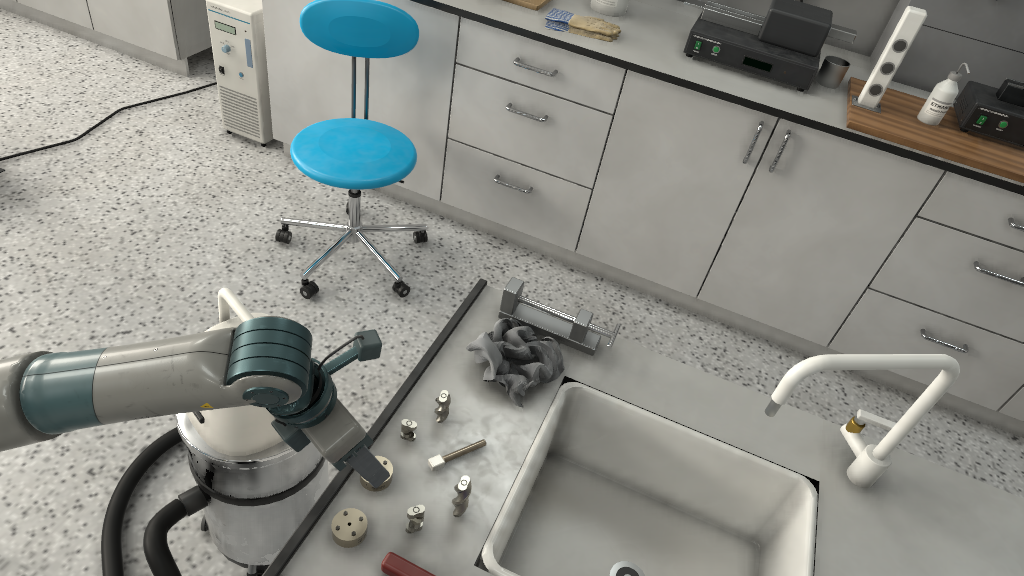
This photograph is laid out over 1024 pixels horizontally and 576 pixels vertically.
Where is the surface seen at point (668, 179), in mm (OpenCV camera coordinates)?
(545, -378, 2361)

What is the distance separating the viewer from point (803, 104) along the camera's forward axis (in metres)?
2.130

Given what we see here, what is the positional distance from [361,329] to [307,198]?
80.1cm

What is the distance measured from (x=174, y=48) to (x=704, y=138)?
261.0 cm

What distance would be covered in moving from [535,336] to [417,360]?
3.946 feet

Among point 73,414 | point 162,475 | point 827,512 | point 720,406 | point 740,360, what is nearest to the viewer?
point 73,414

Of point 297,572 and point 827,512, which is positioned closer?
point 297,572

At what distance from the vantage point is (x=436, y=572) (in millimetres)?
839

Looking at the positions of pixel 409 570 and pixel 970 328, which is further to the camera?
pixel 970 328

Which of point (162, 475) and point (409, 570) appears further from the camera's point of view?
point (162, 475)

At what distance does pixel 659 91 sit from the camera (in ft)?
7.203

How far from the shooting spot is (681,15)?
259.0 centimetres

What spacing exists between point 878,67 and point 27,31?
3984 millimetres

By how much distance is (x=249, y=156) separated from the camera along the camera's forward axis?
3.013 metres

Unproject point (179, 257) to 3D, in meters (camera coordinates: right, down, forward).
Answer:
(-1.210, -0.111, 2.468)

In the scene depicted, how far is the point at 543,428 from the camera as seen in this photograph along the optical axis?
1026mm

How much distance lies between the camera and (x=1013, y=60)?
224.8 cm

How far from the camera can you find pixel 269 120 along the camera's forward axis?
3.029 metres

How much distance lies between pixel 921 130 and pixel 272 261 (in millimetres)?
2224

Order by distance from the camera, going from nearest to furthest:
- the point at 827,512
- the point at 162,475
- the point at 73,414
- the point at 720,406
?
the point at 73,414, the point at 827,512, the point at 720,406, the point at 162,475

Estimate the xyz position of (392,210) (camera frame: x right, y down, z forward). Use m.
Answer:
(-0.508, -0.329, 2.884)

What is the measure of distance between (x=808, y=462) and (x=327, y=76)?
2.277m

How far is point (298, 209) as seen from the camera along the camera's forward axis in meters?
2.787
